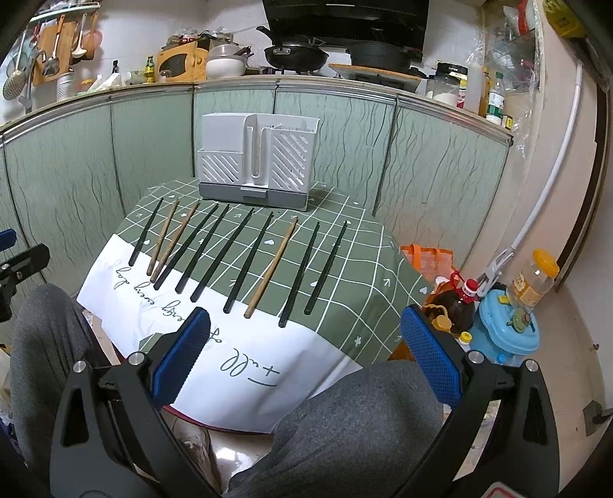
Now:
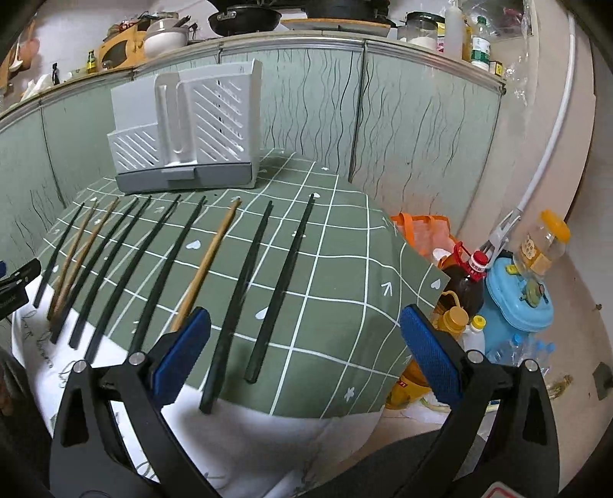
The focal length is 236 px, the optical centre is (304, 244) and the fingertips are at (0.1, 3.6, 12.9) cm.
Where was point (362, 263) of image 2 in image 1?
[373, 265]
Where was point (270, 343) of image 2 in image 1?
[318, 297]
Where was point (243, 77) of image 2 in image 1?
[310, 135]
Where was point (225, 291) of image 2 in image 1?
[292, 270]
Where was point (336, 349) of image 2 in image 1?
[353, 306]
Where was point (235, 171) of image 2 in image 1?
[295, 197]
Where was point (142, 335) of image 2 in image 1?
[238, 287]
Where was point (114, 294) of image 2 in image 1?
[213, 264]
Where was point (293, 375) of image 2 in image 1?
[330, 314]
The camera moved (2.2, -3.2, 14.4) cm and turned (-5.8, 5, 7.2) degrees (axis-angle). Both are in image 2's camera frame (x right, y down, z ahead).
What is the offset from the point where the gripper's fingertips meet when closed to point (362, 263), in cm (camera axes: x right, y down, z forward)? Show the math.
Match in image 1: (373, 265)
Lens distortion: small
Without the rotation = (373, 265) rotated by (5.8, -5, -7.2) degrees = (352, 234)
Parallax in y = 234 − 263 = -29 px
Pixels from centre = 234 − 244 = -10 px
Depth = (focal length × move down − pixels from centre × move ahead) ÷ parallax = (236 × (-3.2) − (-10) × 14.4) ÷ (-29) = (-755.2 − (-144)) ÷ (-29) = -611.2 ÷ (-29) = 21.1 cm
Right of the camera = (x − centre x) × depth ÷ focal length = (362 − 304) × 21.1 ÷ 236 = 5.2 cm
Down from the camera = (y − centre y) × depth ÷ focal length = (263 − 244) × 21.1 ÷ 236 = 1.7 cm
Offset = (right, down, depth) − fingertips = (5.2, 1.7, 21.1) − (0.1, 3.6, 12.9) = (5.1, -1.9, 8.2) cm
If I closed now, would that point be between the fingertips? no
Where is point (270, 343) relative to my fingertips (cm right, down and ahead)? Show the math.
Match in image 1: (318, 297)
Lens distortion: small
Without the rotation = (318, 297) rotated by (5.8, -5, -7.2) degrees = (302, 271)
Parallax in y = 271 − 343 = -72 px
Pixels from centre = 271 − 244 = 27 px
Depth = (focal length × move down − pixels from centre × move ahead) ÷ parallax = (236 × (-3.2) − 27 × 14.4) ÷ (-72) = (-755.2 − 388.8) ÷ (-72) = -1144 ÷ (-72) = 15.9 cm
Right of the camera ≈ -2.4 cm
Down from the camera ≈ 7.1 cm
Offset = (right, down, depth) − fingertips = (-2.4, 7.1, 15.9) − (0.1, 3.6, 12.9) = (-2.5, 3.5, 3.0) cm
If I closed now, would that point be between the fingertips? no
